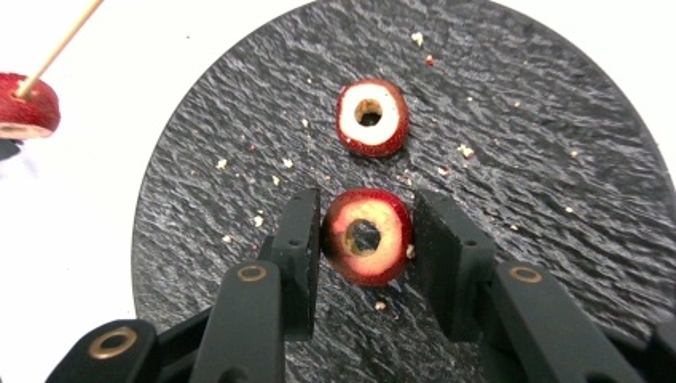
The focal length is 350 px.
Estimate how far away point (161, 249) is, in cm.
15.8
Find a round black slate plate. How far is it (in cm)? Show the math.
Location: (512, 98)
Endpoints: (150, 163), (665, 169)
Apparent size = √((665 - 150)² + (169 - 163)²) = 515 px
True size ≈ 20.1 cm
Depth = focal length × true size / apparent size = 350 × 20.1 / 515 = 13.7 cm
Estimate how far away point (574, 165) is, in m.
0.123
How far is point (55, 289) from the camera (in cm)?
19.3
